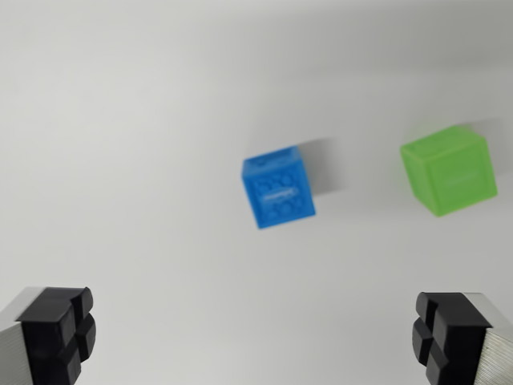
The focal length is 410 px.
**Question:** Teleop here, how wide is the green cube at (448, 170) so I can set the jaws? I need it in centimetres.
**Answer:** around 7.3 cm

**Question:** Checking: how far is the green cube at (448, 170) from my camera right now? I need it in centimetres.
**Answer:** around 33.9 cm

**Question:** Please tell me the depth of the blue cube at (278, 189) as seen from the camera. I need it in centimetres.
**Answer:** around 35.0 cm

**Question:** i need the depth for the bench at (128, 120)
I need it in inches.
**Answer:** around 15.0 in

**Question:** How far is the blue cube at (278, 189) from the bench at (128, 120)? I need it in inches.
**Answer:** around 6.2 in

